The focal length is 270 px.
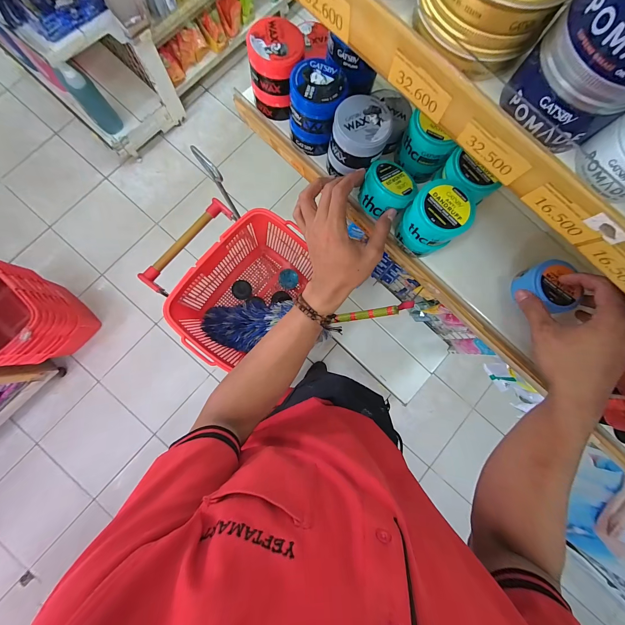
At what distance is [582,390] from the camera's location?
0.28m

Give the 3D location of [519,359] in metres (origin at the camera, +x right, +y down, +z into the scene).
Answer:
(0.275, 0.063, 0.363)

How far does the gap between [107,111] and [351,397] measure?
1899mm

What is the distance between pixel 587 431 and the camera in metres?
0.29

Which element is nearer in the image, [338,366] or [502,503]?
[502,503]

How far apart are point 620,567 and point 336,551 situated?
72.40 inches

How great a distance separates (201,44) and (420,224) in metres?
2.05

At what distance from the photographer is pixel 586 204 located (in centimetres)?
17.0

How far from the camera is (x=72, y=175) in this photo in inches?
63.59

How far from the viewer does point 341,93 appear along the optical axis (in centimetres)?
32.3

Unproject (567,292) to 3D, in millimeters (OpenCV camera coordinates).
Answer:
(329, -26, 351)

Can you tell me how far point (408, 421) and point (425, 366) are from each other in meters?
0.34

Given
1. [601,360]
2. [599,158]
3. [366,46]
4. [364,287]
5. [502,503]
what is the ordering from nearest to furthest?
[599,158] < [366,46] < [601,360] < [502,503] < [364,287]

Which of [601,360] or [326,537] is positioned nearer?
[326,537]

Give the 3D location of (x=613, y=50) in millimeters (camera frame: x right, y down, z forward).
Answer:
(137, -119, 124)

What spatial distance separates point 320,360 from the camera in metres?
1.56

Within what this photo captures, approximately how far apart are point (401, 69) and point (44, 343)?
1610mm

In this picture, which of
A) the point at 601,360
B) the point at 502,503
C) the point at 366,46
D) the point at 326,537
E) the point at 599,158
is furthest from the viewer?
the point at 502,503

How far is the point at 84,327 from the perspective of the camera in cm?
132.6

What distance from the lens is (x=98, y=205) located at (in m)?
1.61

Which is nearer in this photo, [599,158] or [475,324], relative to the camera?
[599,158]

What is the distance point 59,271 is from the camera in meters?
1.56

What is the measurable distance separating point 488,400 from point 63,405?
2361mm
